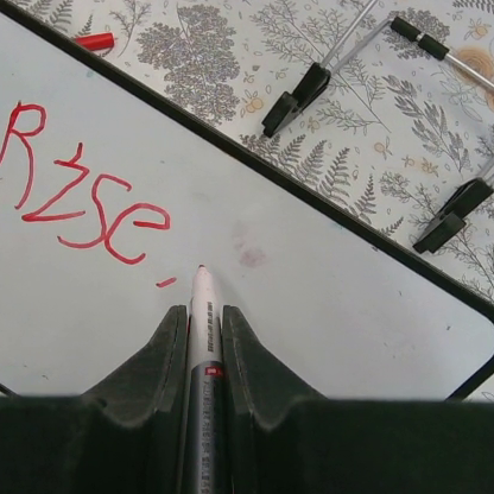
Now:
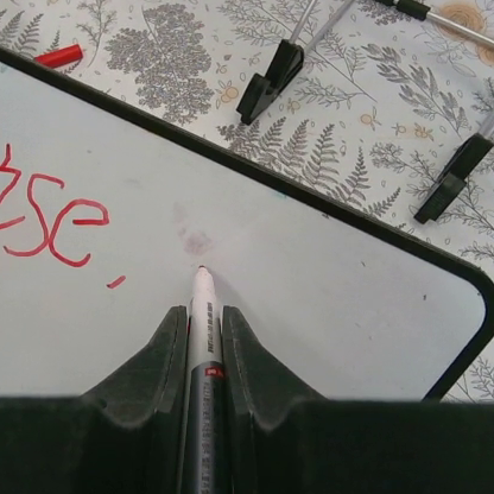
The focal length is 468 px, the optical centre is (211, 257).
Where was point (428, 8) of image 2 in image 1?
[447, 50]
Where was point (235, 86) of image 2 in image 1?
[261, 97]
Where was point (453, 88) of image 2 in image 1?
[460, 129]
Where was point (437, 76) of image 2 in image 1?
[448, 116]
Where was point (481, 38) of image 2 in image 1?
[491, 86]
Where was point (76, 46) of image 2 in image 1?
[108, 34]
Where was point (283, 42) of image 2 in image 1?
[314, 64]
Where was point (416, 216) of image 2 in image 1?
[415, 246]
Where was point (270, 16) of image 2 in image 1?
[300, 33]
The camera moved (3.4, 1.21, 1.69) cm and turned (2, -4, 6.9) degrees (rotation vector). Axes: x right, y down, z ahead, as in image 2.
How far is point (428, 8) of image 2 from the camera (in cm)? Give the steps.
Match in image 1: (447, 50)
Lens distortion: small
With the camera's turn undone = (447, 50) rotated by (-2, 4, -6.9) degrees = (459, 33)
Parallax in x = 459 - 428 = 31 px
Pixels from centre = 459 - 211 = 248 px
Depth = (focal length * move right - pixels from centre * move ahead) / parallax = (468 * 3.4 - 248 * 1.69) / 31 = (1591.2 - 419.12) / 31 = 1172.08 / 31 = 37.8 cm
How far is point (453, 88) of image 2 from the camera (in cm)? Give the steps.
Match in image 1: (460, 129)
Lens distortion: small
With the camera's turn undone = (460, 129) rotated by (-2, 4, -6.9) degrees = (484, 110)
Parallax in x = 484 - 453 = 31 px
Pixels from centre = 484 - 211 = 273 px
Depth = (focal length * move right - pixels from centre * move ahead) / parallax = (468 * 3.4 - 273 * 1.69) / 31 = (1591.2 - 461.37) / 31 = 1129.83 / 31 = 36.4 cm
